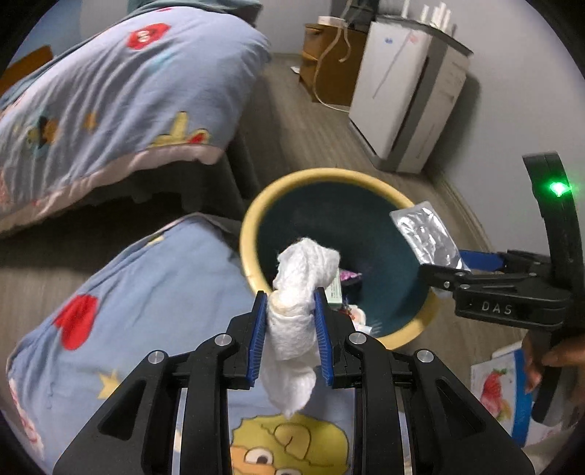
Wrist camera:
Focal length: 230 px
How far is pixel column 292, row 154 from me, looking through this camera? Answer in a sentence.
The camera is separated from pixel column 292, row 154 by 794 millimeters.
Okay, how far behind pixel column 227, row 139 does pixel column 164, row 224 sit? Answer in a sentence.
From the viewpoint, pixel column 164, row 224 is farther than pixel column 227, row 139 by approximately 310 millimeters.
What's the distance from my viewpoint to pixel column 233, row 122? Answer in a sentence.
Along the camera's viewing axis, pixel column 233, row 122 is 237 millimeters out.
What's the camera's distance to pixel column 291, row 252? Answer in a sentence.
The distance between the lens and pixel column 291, row 252 is 137 millimeters.
